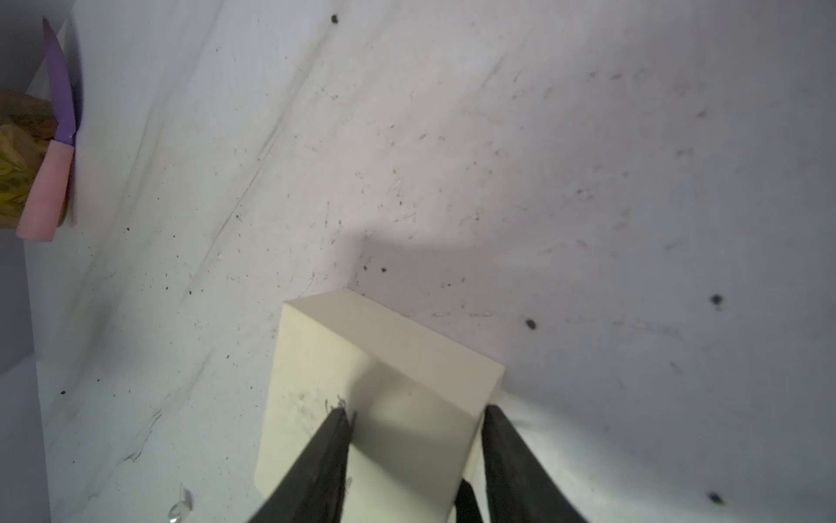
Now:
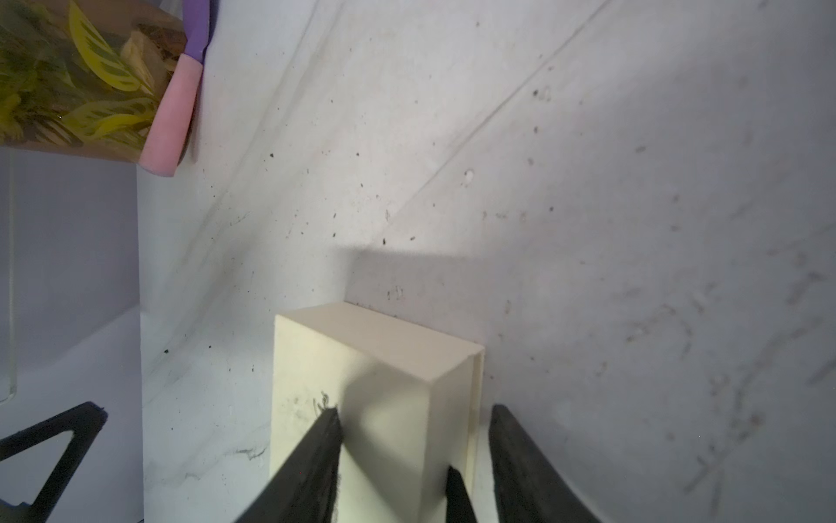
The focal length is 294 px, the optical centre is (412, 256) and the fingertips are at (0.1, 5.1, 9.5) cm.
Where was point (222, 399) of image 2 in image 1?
[111, 421]
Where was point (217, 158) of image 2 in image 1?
[92, 223]
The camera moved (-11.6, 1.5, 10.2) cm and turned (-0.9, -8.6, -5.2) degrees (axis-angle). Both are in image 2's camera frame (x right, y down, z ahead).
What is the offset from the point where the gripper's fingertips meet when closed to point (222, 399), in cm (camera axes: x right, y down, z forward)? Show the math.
Same point in image 1: (111, 421)
Lens distortion: small
Corrected for the turn = (111, 421) rotated by (0.9, 8.6, 5.2) degrees = (181, 372)
Parallax in x = 181 - 222 = -41 px
Pixels from centre = 181 - 412 = -231 px
Depth = (focal length * move right - pixels from centre * move ahead) / parallax = (294 * (-11.6) - (-231) * 10.2) / (-41) = (-3410.4 - (-2356.2)) / (-41) = -1054.2 / (-41) = 25.7 cm
Right of the camera ~ -16.7 cm
Down from the camera ~ 11.7 cm
From the fingertips = (right, down, depth) - fingertips = (-16.7, 11.7, 25.7) - (0.1, 5.1, 9.5) = (-16.8, 6.6, 16.2) cm
Would closing now pinch that exact spot? no
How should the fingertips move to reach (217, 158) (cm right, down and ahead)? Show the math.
Same point in image 1: (92, 223)
Lens distortion: small, but non-square pixels can throw off triangulation
Depth ~ 25.4 cm
Right of the camera ~ -16.9 cm
Down from the camera ~ -7.8 cm
From the fingertips = (right, down, depth) - fingertips = (-16.9, -7.8, 25.4) - (0.1, 5.1, 9.5) = (-17.0, -12.9, 15.9) cm
Would closing now pinch that exact spot? no
